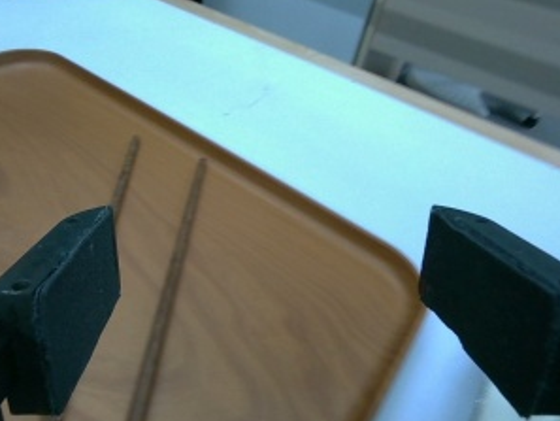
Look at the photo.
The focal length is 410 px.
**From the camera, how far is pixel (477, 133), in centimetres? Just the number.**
44.7

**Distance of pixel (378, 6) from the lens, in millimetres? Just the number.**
1355

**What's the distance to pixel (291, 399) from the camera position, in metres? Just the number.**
0.173

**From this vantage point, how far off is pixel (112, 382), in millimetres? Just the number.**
160

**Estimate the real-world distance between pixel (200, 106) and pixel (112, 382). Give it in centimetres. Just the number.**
24.3

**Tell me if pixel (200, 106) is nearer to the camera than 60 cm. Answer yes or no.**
yes

